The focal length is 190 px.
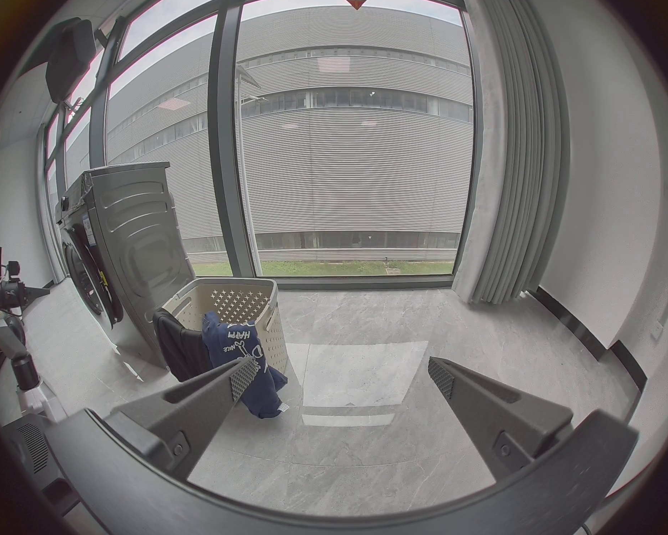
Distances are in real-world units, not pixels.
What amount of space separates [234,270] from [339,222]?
2.312 ft

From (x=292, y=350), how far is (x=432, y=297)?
0.877m

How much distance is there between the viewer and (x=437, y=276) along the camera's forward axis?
3.995ft

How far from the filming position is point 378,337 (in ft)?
2.715

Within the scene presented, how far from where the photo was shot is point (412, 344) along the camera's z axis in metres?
0.770

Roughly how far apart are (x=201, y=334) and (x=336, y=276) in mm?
923

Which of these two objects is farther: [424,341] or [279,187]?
[279,187]

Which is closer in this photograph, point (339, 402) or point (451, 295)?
point (339, 402)

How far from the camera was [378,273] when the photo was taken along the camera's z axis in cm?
124.5

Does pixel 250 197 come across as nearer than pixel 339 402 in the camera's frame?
No

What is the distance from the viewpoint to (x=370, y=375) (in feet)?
2.131

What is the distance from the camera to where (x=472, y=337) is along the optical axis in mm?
751

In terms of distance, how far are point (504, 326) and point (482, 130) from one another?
3.702 feet

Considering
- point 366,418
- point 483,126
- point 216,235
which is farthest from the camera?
point 216,235

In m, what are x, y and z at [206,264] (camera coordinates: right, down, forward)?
(-0.949, -0.018, 1.231)

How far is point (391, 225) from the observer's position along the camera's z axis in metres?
1.098

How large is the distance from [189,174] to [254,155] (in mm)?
470

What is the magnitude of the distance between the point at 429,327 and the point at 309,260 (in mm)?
812

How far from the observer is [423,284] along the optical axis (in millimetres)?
1175

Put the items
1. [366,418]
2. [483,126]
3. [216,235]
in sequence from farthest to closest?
[216,235]
[483,126]
[366,418]

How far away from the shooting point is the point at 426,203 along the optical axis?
1.025m

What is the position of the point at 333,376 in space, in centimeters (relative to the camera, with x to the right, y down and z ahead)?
(-0.2, 41.6, 65.2)

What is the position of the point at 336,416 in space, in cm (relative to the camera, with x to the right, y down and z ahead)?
(0.5, 48.6, 51.2)
